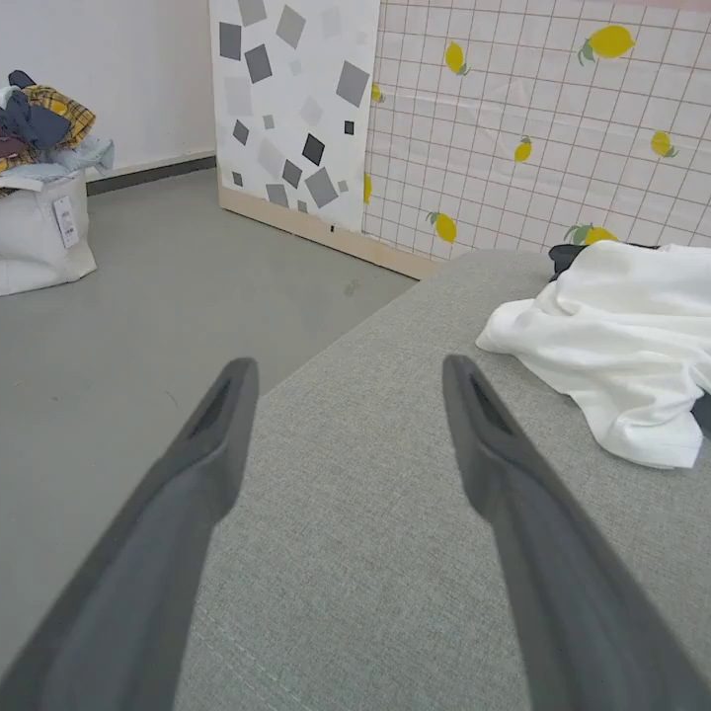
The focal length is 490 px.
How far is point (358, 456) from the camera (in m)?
0.28
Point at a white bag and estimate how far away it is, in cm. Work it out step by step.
Pixel: (7, 241)
Edge pixels: (1, 197), (22, 292)
Size in pixels = √((22 - 1)² + (292 - 197)²) = 97 px
True size ≈ 22.4 cm
Depth = focal length × true size / size in pixels = 490 × 22.4 / 97 = 113.2 cm
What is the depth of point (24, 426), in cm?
79.7
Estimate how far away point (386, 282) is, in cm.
125.4
